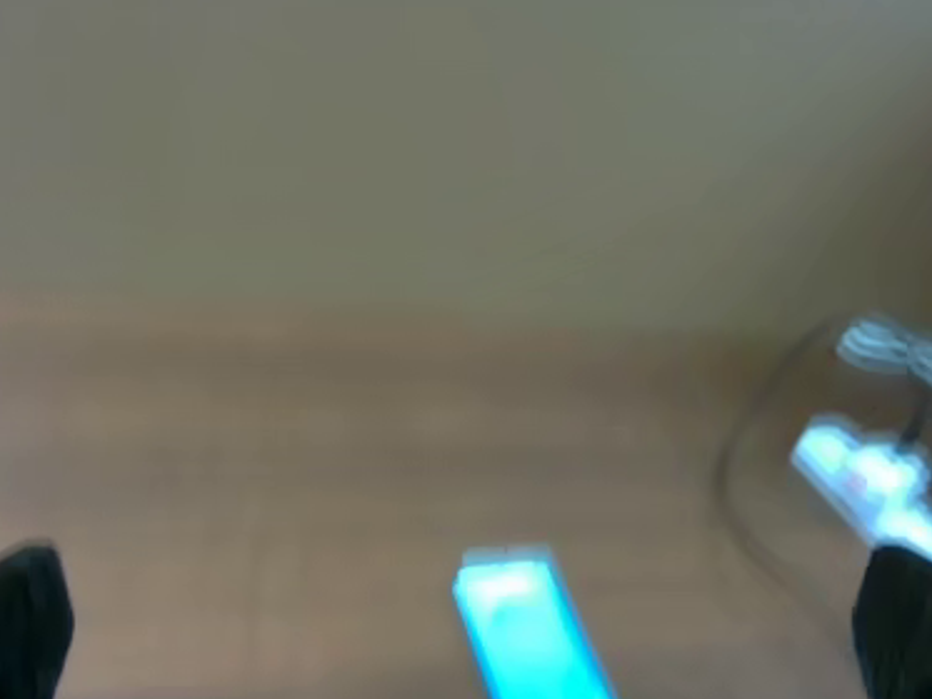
Is the phone at (553, 697) located at the right of the gripper, in this picture? (yes/no)
Yes.
Determine if the end effector, advanced 11 cm along its pointing direction, would still be short of the phone at (553, 697). (yes/no)
Yes.
